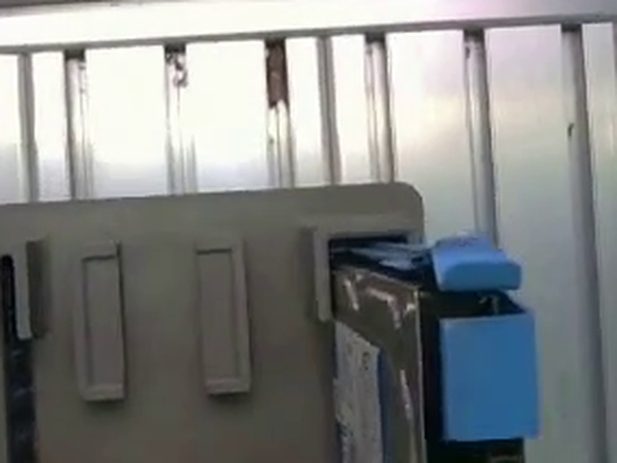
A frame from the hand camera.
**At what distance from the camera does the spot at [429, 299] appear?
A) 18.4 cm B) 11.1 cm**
A)

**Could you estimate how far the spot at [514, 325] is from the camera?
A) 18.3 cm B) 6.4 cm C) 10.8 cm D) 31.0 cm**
A)

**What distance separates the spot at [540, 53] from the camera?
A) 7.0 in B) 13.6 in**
B)

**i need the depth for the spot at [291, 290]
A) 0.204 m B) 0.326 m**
B)

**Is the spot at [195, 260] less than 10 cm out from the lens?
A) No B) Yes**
A)

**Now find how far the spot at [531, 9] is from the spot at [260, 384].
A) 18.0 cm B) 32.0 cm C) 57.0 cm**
A)

